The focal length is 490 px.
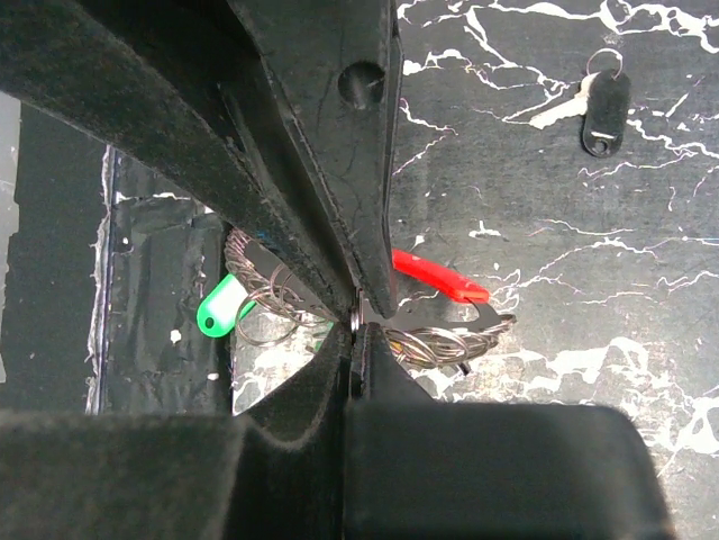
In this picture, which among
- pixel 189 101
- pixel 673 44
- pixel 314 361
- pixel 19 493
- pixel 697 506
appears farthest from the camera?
pixel 673 44

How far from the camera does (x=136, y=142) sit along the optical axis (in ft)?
0.268

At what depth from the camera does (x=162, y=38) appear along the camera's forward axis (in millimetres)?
68

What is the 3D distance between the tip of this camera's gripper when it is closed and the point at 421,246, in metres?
0.118

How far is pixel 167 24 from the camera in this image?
0.226 feet

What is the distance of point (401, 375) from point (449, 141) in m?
0.194

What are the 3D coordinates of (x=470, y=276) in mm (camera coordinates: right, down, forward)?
(59, 3, 255)

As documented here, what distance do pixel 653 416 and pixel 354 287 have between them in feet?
0.650

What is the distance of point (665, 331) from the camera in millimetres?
244

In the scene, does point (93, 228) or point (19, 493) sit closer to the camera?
point (19, 493)

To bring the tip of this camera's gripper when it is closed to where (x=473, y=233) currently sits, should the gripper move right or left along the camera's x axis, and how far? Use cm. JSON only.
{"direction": "right", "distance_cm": 6.2}

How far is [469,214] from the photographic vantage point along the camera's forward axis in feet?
0.849

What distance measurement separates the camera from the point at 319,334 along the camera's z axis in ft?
0.847

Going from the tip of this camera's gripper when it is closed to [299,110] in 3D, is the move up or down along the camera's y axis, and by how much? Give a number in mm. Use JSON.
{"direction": "up", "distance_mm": 45}

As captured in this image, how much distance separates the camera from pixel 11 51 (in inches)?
2.38

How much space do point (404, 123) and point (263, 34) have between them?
21.0cm

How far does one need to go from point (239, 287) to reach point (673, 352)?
227mm

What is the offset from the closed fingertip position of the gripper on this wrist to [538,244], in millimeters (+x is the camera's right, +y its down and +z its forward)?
(96, -33, 105)

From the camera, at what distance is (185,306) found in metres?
0.267

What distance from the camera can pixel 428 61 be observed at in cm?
27.0

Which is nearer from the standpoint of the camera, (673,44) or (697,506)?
(697,506)

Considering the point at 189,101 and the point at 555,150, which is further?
the point at 555,150

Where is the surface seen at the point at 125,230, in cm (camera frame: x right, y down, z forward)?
(-12.9, -2.2, 27.3)

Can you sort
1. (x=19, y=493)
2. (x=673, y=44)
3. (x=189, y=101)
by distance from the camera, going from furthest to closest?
(x=673, y=44), (x=189, y=101), (x=19, y=493)

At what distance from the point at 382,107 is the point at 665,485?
0.252 metres

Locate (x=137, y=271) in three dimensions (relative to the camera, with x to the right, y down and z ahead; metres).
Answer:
(-0.121, 0.001, 0.271)

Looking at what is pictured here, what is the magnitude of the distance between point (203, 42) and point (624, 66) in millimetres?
263
